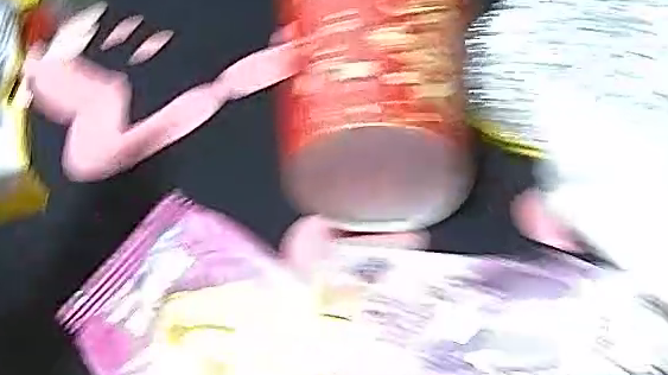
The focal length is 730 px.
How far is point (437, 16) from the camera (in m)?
0.218
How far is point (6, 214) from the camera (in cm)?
19.4
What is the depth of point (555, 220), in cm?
21.3
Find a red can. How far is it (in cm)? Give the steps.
Location: (376, 65)
Edge pixels: (281, 77), (463, 82)
Size in pixels = sqrt((463 - 281)^2 + (82 - 77)^2) = 182 px
Physical size: about 5.4 cm
Distance from the camera = focal length * physical size / size in pixels = 730 * 5.4 / 182 = 21.7 cm
